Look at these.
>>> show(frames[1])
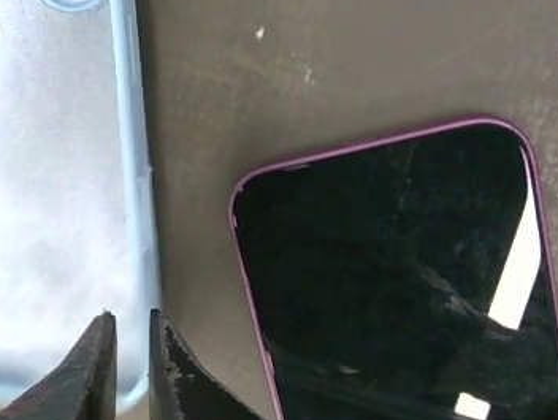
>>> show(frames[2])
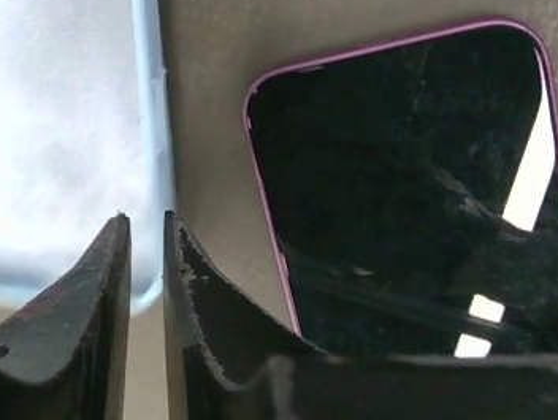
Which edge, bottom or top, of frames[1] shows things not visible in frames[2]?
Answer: top
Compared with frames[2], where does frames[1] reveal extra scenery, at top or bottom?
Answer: top
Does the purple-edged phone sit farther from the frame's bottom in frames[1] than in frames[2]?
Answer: no
